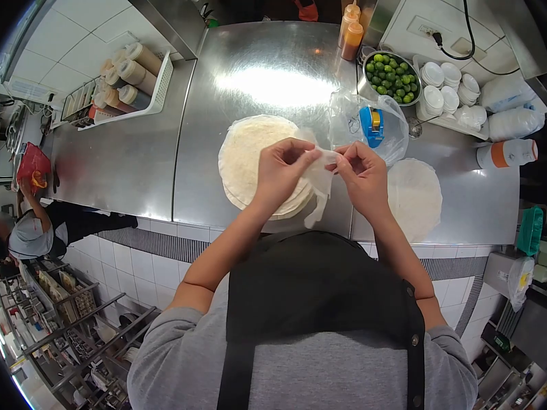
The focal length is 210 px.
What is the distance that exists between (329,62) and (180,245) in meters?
1.631

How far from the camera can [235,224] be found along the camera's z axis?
343 mm

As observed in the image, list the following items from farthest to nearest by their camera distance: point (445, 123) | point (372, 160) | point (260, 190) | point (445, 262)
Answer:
point (445, 262)
point (445, 123)
point (260, 190)
point (372, 160)

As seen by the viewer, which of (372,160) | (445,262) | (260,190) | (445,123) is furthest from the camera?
(445,262)

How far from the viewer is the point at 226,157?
0.563 metres

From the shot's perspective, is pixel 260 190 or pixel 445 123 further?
pixel 445 123

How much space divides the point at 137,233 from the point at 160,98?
158.5 centimetres

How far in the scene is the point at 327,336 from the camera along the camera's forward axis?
0.180m

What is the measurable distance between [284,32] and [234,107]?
34.1 cm

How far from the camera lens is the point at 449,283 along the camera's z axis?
1.376m

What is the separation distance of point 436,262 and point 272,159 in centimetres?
197.0

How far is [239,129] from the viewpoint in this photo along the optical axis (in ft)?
1.810

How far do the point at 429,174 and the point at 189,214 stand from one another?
2.511 feet

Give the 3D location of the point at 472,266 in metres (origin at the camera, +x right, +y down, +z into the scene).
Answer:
(1.948, 0.612, 1.304)

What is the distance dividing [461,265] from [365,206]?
2042 millimetres

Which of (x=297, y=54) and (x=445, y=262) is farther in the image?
(x=445, y=262)

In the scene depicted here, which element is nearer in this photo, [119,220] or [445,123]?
[445,123]

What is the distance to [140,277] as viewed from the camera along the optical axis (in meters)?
1.738

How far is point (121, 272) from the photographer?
1.810 metres

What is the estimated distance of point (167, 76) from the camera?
22.64 inches

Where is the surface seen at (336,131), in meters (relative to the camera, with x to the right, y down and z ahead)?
(0.166, -0.196, 0.519)

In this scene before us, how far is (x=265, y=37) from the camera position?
55.9 cm

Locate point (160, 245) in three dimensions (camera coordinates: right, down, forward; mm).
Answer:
(-1003, 351, 1644)
